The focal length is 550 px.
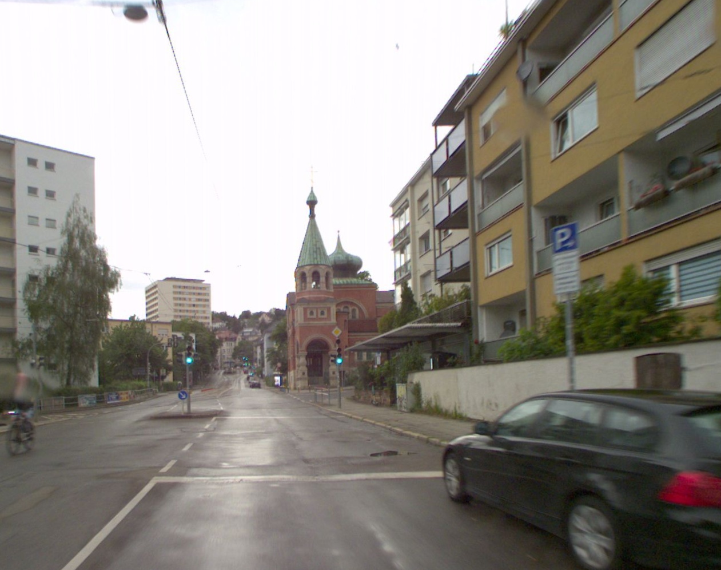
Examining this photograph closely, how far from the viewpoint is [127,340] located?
7082 centimetres

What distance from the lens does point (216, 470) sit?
857cm

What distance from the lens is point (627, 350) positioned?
11784mm

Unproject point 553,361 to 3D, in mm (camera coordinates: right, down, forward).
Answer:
(4371, 1877, 14129)

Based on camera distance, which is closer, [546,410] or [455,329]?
[546,410]

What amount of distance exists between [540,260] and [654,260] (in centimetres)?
539

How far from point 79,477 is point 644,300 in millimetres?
11140

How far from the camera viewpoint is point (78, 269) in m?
44.4

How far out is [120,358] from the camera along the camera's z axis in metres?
71.9

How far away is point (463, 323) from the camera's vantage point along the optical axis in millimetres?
26341

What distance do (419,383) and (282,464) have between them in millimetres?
14664

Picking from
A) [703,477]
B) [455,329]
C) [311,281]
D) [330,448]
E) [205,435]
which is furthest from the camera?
[311,281]

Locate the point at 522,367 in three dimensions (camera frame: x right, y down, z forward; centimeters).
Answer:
(405, 222, 1549)

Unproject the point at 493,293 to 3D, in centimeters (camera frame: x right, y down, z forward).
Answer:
(519, 52, 2477)

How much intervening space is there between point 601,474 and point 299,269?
216 ft

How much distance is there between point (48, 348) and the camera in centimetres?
4143

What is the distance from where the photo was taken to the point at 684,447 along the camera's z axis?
3987mm

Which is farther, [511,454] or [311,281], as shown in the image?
[311,281]

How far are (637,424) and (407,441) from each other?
9.20m

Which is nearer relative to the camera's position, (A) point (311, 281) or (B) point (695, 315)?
(B) point (695, 315)

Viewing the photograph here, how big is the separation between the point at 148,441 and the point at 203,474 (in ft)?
16.4

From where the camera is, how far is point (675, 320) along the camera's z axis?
503 inches

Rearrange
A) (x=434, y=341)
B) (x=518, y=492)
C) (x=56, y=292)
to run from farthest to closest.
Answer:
1. (x=56, y=292)
2. (x=434, y=341)
3. (x=518, y=492)
